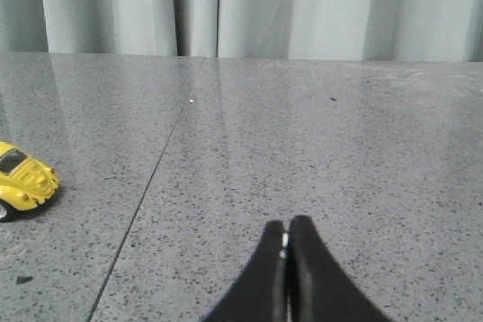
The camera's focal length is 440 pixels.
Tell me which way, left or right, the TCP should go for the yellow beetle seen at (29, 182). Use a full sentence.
Relative to the gripper, the yellow beetle seen at (29, 182) is on the left.
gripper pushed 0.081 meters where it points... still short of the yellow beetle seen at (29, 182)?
Yes
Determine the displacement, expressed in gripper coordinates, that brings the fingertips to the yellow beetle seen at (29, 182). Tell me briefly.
You'd move 0.165 meters left, 0.058 meters down and 0.153 meters forward.
